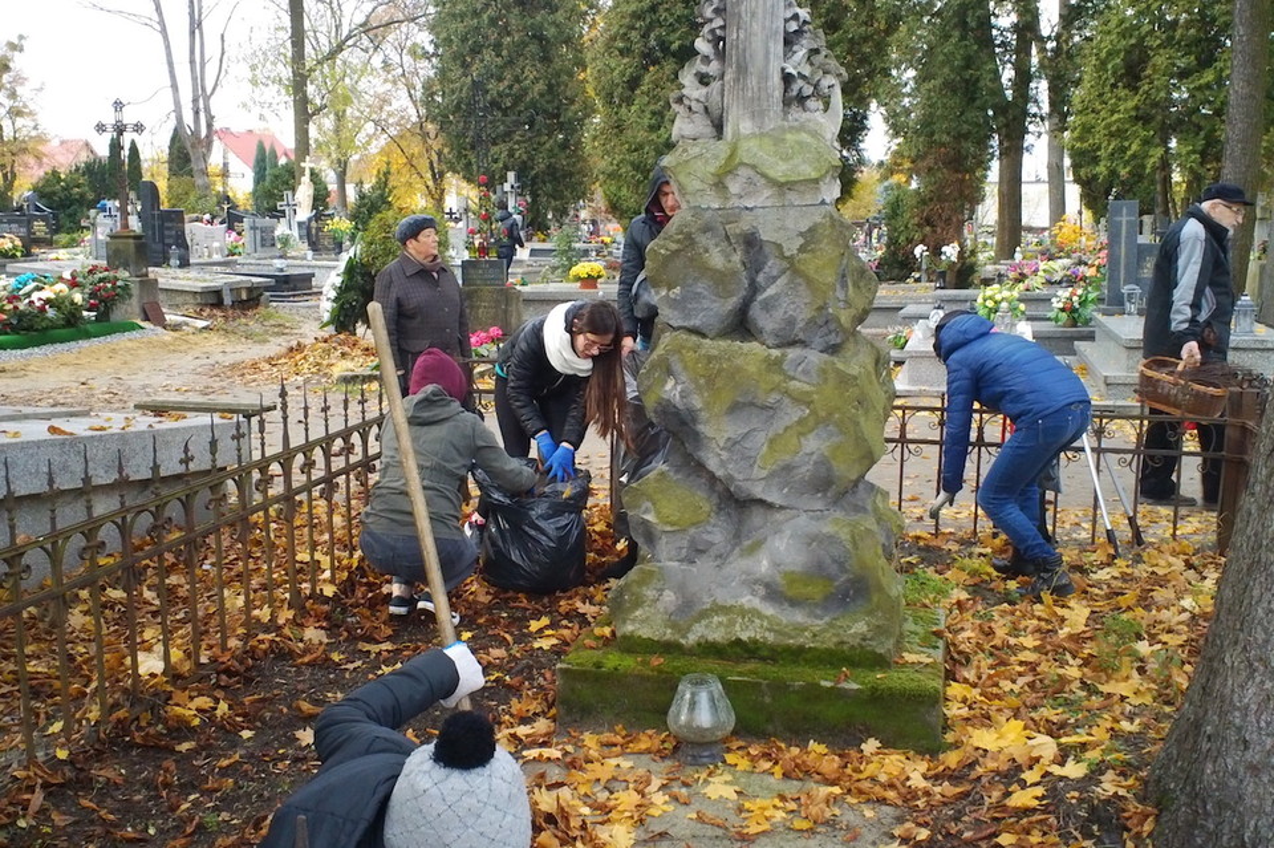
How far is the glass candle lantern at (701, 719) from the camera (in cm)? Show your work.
Endpoints: (701, 673), (701, 766)
Actual span: about 29.7 cm
Span in pixels = 766 - 673 = 93 px
Focal length: about 1210 px
Distance = focal length * actual span / span in pixels = 1210 * 29.7 / 93 = 386.4 cm
